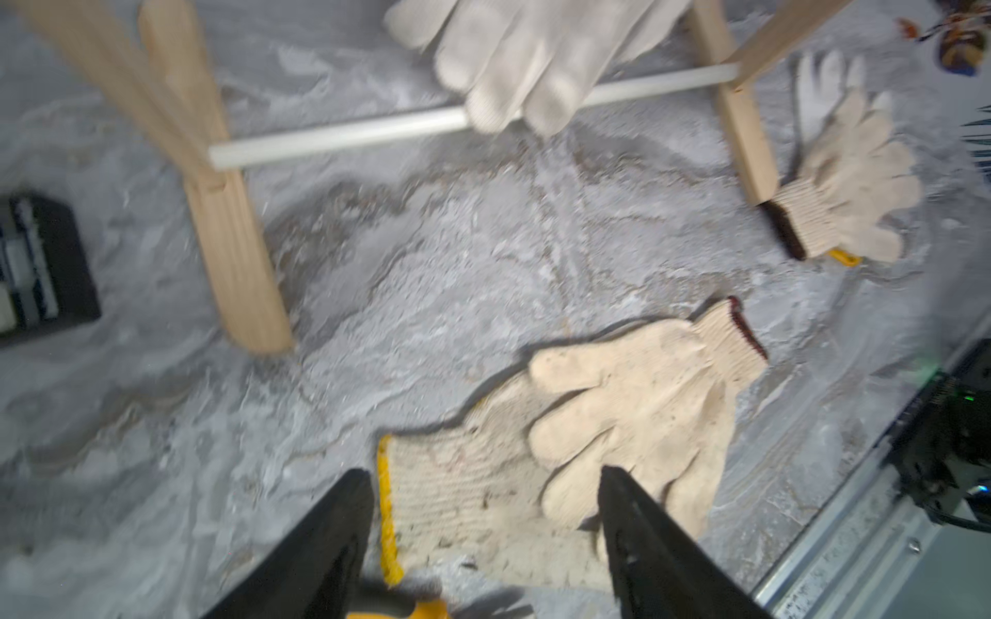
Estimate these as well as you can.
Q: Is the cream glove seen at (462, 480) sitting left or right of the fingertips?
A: left
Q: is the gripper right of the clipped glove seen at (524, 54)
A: nope
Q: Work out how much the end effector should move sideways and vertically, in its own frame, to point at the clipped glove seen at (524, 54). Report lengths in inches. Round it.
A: right by 1 in / up by 4 in
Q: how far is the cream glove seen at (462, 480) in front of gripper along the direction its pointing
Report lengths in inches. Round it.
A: 3 in
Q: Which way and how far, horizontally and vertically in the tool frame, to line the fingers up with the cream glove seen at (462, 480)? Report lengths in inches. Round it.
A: left by 1 in / down by 4 in
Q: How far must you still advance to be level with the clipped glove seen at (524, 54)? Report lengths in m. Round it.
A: 0.17 m
